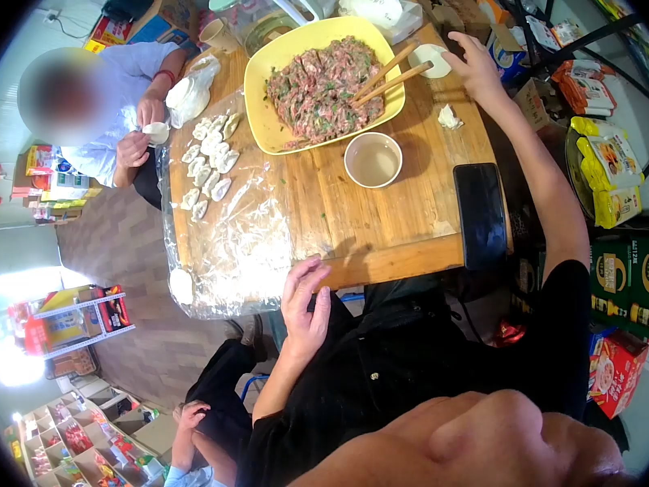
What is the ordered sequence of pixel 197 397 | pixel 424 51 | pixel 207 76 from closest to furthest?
pixel 424 51 → pixel 207 76 → pixel 197 397

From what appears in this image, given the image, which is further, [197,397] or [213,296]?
[197,397]

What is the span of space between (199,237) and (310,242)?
258 mm

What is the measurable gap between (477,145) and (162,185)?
0.678m

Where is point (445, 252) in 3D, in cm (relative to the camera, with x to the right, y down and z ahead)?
(18.9, 1.4, 35.7)

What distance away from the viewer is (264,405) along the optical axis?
0.382 metres

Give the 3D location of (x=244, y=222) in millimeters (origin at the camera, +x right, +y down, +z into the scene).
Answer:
(-149, -40, 450)

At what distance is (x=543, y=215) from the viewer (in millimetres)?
258

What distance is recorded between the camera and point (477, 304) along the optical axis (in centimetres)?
88.4

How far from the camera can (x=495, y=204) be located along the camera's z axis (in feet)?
1.052

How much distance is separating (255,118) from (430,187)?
0.976 ft

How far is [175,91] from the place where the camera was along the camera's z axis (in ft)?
1.408

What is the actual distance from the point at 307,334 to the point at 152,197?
662mm

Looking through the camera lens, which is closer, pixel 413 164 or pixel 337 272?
pixel 413 164

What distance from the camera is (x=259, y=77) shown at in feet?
1.157

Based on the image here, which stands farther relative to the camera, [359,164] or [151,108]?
[151,108]

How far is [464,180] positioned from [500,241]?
112 millimetres

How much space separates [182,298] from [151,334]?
5.224 feet

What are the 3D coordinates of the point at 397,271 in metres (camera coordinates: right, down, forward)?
(0.116, 0.044, 0.384)

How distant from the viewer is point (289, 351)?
35.9 centimetres

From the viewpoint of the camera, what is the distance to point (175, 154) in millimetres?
513

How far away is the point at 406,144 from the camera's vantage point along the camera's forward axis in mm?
367

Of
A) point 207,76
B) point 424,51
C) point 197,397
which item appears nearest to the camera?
point 424,51
